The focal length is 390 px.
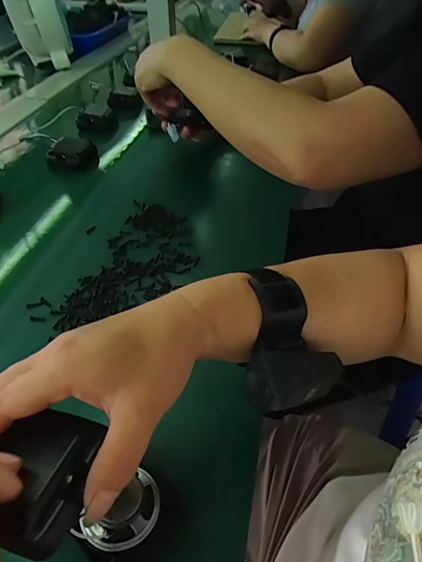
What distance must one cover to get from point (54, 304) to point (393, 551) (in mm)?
364

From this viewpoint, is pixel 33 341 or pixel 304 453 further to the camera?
pixel 304 453

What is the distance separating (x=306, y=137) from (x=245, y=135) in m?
0.067

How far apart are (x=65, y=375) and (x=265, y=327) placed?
4.85 inches

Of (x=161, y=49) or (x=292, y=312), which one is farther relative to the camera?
(x=161, y=49)

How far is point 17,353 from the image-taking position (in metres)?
0.382

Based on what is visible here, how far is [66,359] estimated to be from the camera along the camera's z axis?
0.645 feet

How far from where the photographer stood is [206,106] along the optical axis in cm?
44.9

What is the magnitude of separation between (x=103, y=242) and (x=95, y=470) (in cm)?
35.3

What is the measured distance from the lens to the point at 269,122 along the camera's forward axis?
0.394 metres

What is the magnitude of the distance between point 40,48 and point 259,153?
0.898m

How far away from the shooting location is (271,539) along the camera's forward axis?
0.459 meters

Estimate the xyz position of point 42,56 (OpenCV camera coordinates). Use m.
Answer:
(-0.446, -0.594, 1.025)

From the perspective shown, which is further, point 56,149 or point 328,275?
point 56,149

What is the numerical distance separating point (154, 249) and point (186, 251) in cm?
4.1

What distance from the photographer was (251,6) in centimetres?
127.8

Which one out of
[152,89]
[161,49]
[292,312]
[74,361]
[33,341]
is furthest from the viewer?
[152,89]

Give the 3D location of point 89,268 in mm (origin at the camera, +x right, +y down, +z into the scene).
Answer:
(-143, -15, 459)

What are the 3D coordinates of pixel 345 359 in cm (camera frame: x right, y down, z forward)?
(10.7, 6.3, 30.8)

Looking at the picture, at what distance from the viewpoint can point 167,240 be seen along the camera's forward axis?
1.640 feet

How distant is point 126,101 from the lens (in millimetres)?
834

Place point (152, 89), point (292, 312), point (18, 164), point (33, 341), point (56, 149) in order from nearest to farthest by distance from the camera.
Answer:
point (292, 312) < point (33, 341) < point (152, 89) < point (56, 149) < point (18, 164)

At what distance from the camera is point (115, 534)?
25.7 centimetres
